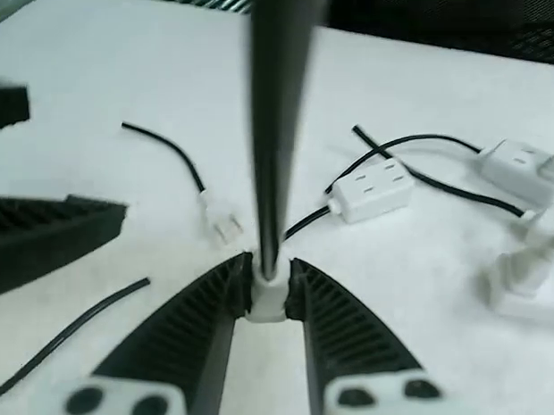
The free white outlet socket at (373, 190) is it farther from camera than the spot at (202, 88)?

Nope.

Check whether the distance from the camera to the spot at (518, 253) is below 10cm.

Nope.

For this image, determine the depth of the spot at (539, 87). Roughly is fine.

About 34cm.

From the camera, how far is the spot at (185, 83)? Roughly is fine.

About 42cm.

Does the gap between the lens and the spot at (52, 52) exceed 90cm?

Nope.

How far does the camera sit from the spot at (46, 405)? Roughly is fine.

About 7cm.

